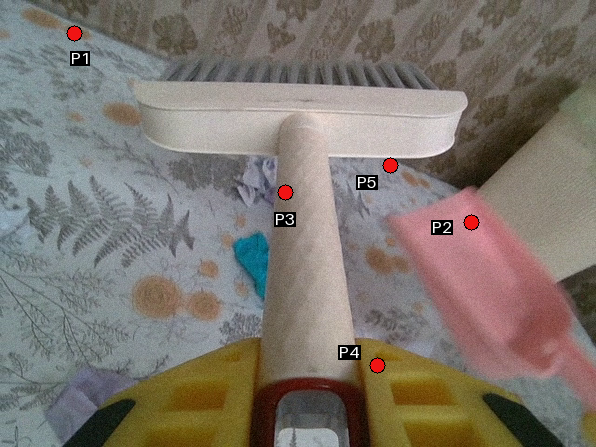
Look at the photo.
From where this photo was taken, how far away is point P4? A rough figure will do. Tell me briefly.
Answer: 73 mm.
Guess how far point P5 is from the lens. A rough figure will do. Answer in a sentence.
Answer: The depth is 693 mm.
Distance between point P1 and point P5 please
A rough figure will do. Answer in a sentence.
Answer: My estimate is 536 mm.
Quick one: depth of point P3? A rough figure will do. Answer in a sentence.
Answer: I'd say 118 mm.
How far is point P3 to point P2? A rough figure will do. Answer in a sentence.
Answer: That's roughly 242 mm.
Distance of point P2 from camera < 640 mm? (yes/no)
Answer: Yes.
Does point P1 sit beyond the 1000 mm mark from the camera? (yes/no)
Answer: No.
